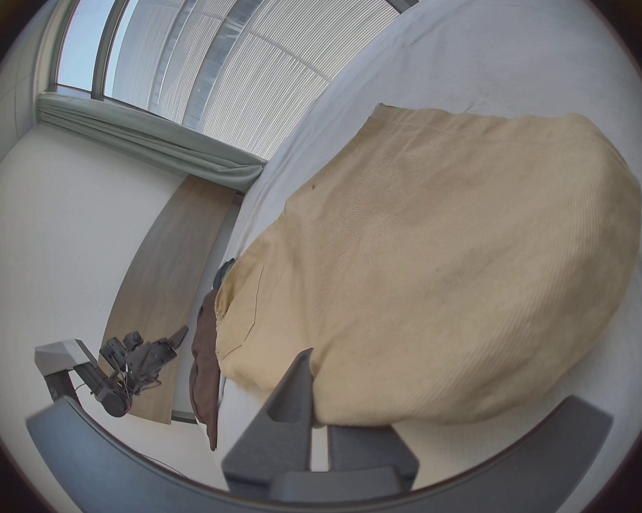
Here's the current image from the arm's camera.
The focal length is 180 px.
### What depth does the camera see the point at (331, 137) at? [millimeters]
307mm

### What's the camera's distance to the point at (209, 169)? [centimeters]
103.9cm

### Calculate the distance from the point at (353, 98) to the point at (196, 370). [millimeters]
805mm

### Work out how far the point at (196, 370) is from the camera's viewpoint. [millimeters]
418mm

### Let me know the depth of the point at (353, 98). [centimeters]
30.5cm

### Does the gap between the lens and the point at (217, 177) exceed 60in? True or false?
false

